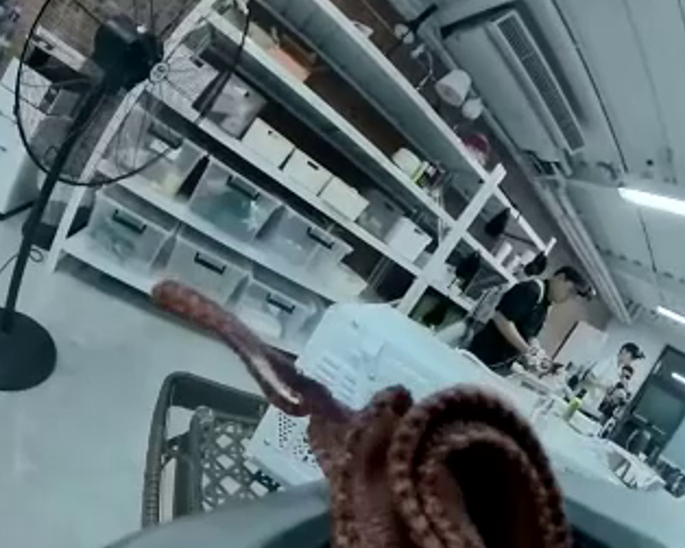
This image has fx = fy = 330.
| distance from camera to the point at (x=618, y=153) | 2.09 m |
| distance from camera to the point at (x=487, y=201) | 2.39 m |
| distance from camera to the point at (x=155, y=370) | 1.52 m |
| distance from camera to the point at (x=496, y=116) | 2.63 m |
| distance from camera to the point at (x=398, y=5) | 2.17 m |
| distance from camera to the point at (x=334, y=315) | 0.38 m |
